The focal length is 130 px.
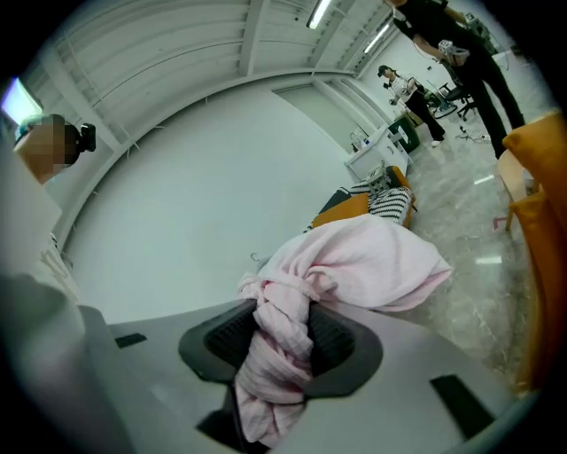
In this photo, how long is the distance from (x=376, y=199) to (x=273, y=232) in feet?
3.24

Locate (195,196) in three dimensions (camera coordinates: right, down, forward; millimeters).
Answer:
(-789, -292, 1047)

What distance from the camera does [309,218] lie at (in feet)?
4.26

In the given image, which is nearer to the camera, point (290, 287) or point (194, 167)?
point (290, 287)

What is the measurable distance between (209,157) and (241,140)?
15.09 inches

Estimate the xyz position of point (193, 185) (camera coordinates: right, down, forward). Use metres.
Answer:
(-0.823, -0.396, 1.053)

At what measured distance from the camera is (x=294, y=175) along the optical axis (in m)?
1.34

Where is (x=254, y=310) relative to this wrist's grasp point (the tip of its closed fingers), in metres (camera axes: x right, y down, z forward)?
(-0.016, 0.010, -0.013)

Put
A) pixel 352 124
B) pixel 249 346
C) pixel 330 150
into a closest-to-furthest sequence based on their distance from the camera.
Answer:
pixel 249 346
pixel 330 150
pixel 352 124

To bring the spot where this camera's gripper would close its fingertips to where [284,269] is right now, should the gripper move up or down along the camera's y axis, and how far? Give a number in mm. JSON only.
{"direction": "up", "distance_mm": 22}

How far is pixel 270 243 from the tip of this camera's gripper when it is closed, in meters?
1.06

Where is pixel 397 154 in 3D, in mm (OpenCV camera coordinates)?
(1449, -956, 1284)

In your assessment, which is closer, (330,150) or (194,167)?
(194,167)

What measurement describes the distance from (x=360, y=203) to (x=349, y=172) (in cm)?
100.0

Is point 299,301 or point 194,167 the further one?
point 194,167

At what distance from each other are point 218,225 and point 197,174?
0.55 metres

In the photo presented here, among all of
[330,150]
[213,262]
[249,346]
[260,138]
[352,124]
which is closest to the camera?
[249,346]

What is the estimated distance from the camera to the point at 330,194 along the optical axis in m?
1.42

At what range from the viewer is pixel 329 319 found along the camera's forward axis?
0.229 feet

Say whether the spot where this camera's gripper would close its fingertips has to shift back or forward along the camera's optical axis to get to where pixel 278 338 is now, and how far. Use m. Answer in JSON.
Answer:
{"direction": "back", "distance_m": 0.028}

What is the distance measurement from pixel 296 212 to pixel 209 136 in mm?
1240

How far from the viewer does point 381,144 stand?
121.2 centimetres

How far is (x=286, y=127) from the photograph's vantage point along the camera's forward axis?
142.4 centimetres

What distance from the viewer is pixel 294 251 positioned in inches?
4.16

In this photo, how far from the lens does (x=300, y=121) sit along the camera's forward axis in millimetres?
1507

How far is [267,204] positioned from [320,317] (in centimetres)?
118.4

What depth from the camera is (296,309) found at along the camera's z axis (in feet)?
0.29
